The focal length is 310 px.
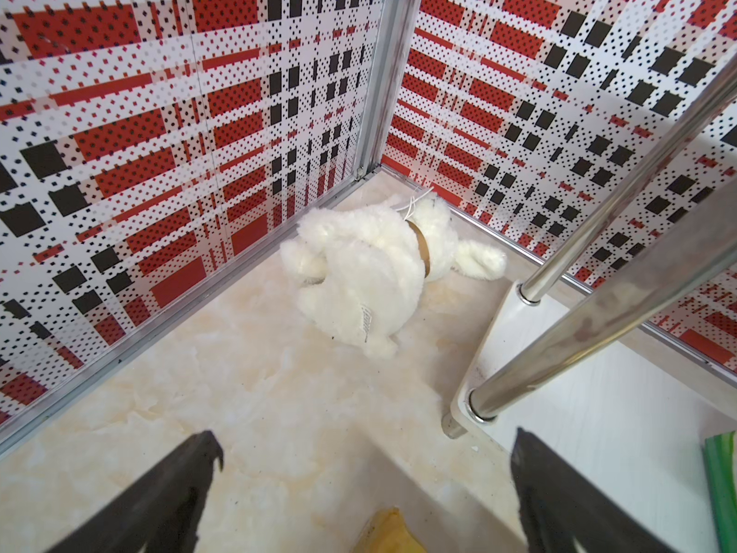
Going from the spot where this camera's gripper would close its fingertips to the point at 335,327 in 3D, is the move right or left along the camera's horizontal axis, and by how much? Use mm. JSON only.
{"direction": "left", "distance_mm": 32}

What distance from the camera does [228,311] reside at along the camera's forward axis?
1.167 ft

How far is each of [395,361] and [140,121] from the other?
33.0 centimetres

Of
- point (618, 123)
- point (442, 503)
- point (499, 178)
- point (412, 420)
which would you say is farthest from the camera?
point (499, 178)

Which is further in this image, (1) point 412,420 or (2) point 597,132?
(2) point 597,132

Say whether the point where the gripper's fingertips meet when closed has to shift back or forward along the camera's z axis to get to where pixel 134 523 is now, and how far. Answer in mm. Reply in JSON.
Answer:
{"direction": "back", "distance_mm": 30}

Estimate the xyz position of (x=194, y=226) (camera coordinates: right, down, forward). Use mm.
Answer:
(-207, -55, 361)

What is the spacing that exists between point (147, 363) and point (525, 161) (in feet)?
1.892

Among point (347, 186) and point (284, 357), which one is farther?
point (347, 186)

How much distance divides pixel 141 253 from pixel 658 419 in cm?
55.2

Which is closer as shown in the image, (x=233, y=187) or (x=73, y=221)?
(x=73, y=221)

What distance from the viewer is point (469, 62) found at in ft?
1.531

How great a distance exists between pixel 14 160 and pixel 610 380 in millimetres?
538

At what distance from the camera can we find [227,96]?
30.8 centimetres

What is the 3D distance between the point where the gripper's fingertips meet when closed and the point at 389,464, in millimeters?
241

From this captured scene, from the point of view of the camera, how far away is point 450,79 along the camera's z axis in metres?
0.494

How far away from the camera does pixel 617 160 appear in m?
0.446

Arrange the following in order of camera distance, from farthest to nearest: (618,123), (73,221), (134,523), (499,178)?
1. (499,178)
2. (618,123)
3. (73,221)
4. (134,523)

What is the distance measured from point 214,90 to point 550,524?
36.8cm

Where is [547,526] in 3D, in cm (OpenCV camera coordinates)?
(4.5, 5.9, 8.0)

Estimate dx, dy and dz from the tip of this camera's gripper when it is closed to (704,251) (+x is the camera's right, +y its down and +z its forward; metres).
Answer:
(0.149, -0.059, 0.044)

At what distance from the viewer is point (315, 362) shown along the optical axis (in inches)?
13.56

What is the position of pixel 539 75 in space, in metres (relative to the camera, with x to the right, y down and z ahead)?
(0.235, -0.259, 0.432)

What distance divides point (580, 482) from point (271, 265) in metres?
0.383

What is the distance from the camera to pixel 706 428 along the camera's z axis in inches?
12.75

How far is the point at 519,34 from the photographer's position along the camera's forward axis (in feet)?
1.367

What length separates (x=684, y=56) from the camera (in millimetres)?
356
